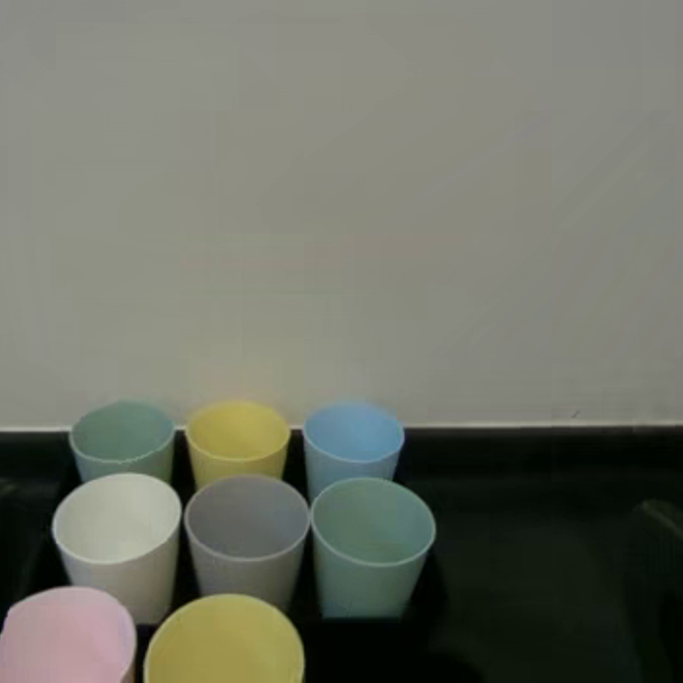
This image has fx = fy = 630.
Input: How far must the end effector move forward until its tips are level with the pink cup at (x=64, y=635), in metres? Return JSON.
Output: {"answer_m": 0.134}
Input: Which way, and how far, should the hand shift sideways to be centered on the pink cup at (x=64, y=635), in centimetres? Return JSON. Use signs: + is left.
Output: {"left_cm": 12.2}
